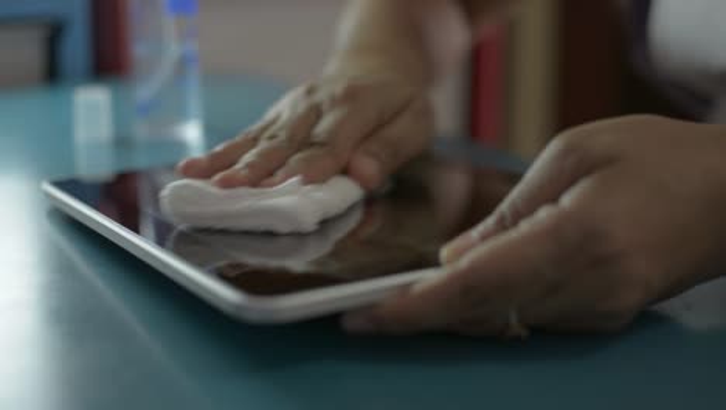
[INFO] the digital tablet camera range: 0.72 m
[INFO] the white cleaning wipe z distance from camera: 0.77 m
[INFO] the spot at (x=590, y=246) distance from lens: 0.67 m
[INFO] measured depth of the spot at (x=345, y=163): 0.88 m
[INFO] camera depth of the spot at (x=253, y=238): 0.76 m
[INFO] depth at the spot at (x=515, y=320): 0.69 m
